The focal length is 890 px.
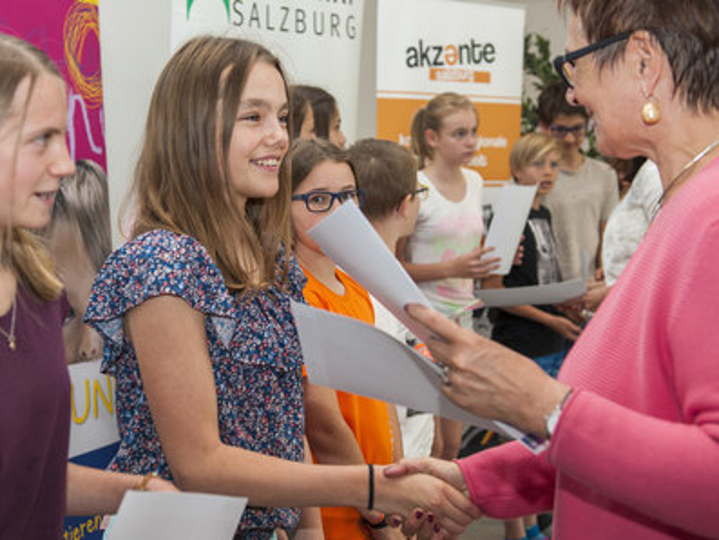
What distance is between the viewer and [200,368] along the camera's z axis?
1356 mm

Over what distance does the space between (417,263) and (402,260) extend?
92 mm

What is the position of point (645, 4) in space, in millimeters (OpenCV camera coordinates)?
(376, -351, 1209)

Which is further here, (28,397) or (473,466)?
(473,466)

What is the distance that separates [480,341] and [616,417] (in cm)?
21

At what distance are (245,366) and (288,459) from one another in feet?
0.69

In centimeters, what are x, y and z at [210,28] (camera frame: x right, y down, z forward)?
(-58, -94, 339)

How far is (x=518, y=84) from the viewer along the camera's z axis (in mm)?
5418

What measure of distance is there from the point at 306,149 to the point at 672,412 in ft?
4.47

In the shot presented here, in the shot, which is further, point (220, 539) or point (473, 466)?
point (473, 466)

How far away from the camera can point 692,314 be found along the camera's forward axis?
3.32 ft

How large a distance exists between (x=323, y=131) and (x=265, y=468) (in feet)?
6.67

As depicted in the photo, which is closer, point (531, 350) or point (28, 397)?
point (28, 397)

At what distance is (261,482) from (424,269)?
2.56 meters

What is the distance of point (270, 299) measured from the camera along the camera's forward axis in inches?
63.0

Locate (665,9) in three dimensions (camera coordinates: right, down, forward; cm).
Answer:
(40, -34, 120)

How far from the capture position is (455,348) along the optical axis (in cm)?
119

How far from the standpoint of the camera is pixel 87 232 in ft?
9.01

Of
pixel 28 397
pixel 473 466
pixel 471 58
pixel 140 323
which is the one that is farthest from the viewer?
pixel 471 58

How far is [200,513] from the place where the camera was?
1107 millimetres

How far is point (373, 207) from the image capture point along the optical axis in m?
2.76

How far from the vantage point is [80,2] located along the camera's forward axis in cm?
283

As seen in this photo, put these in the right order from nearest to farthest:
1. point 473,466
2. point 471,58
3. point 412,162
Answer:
point 473,466 < point 412,162 < point 471,58
